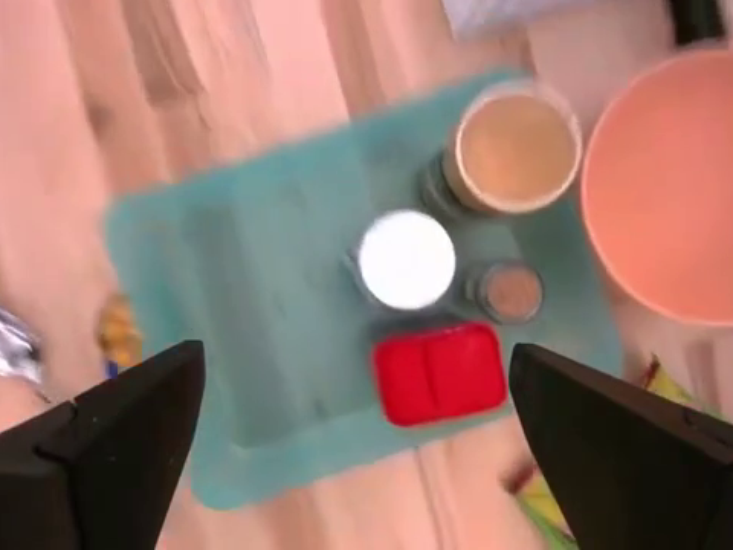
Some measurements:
Question: To bring the green tray near (237,306) to the white-lidded jar, is the motion to the right or to the left in the image?
Answer: Right

Question: In the picture, would the red container near (439,375) be moved right or left to get to the green tray near (237,306)?
Answer: Left

Question: Would a robot that picked up the white-lidded jar and carried it to the green tray near (237,306) need to move it farther from the camera or closer to the camera?
Answer: Farther

Question: If the red container near (439,375) were slid to the white-lidded jar, which way would it move in the image, down or up?
Answer: Up

